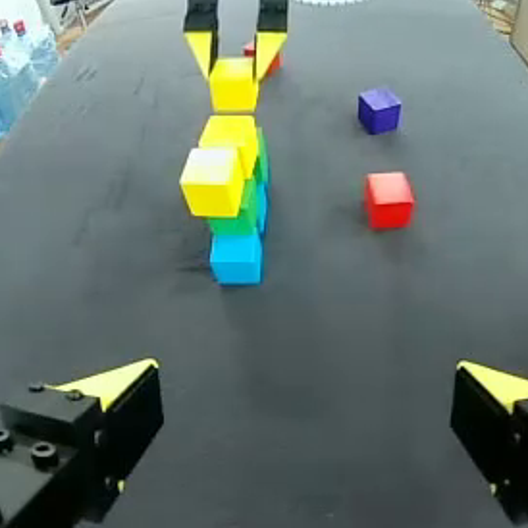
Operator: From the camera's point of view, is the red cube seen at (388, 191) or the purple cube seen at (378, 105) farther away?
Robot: The purple cube.
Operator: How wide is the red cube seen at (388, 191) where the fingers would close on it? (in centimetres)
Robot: 3.5 cm.
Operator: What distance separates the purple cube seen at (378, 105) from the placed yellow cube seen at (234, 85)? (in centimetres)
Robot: 14.7 cm.
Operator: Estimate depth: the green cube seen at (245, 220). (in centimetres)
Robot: 26.2 cm.
